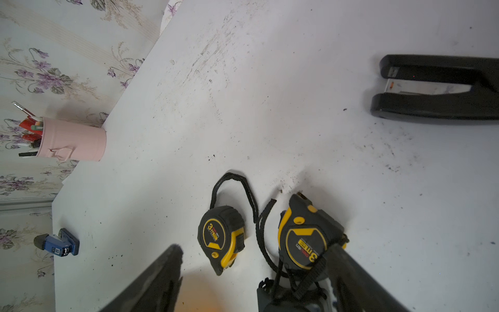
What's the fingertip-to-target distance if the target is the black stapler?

Estimated at 18.1 centimetres.

